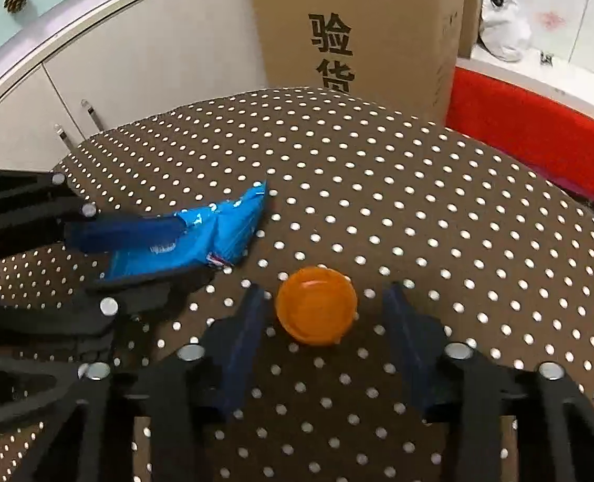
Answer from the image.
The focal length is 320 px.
### Estimate the distance that separates point 328,246 and point 141,375. Measure in centimetres. Return JSON.
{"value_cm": 9.7}

### How far away from the viewer does point 403,157 sit (centimetres)? Return JSON.
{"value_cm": 16.7}

### depth of point 450,31
Measure in centimetres. Return JSON.
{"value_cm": 56.0}

### does point 267,341 sit closer to the lens than point 141,375 does
Return JSON.
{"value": false}

### how far between point 450,31 and point 334,469
Measure in centimetres. Return JSON.
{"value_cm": 79.6}

### which one closer to camera, point 473,342 or point 328,246? Return JSON.
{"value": "point 473,342"}

### From the camera, how far is point 334,469 (centimetres)? Return JSON.
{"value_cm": 9.5}

